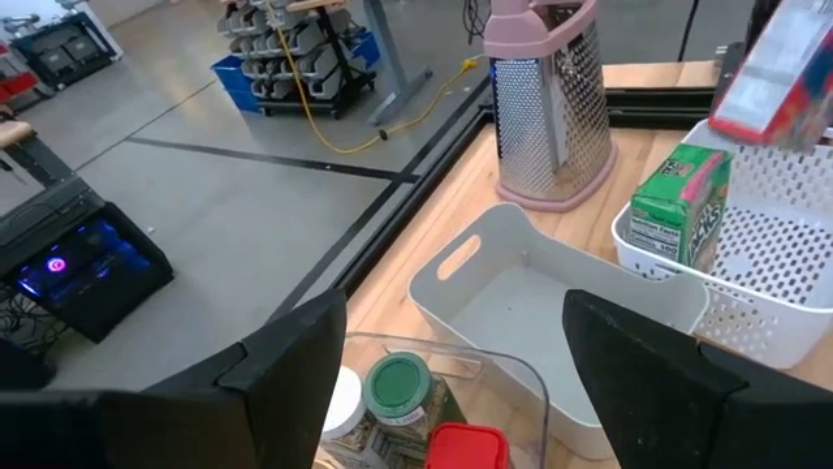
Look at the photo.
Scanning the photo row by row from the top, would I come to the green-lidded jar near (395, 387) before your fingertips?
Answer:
No.
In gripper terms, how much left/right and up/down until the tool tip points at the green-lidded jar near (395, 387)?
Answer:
Move 26mm to the left and 123mm down to align with the green-lidded jar near (395, 387).
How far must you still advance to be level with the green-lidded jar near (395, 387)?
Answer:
The green-lidded jar near (395, 387): 120mm.
